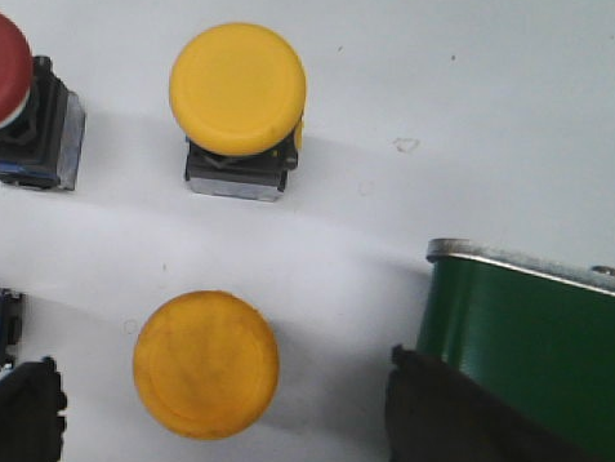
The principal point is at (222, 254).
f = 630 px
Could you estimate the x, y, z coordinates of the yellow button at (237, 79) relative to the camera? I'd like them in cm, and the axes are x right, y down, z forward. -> (0.4, -4.8, 17.5)
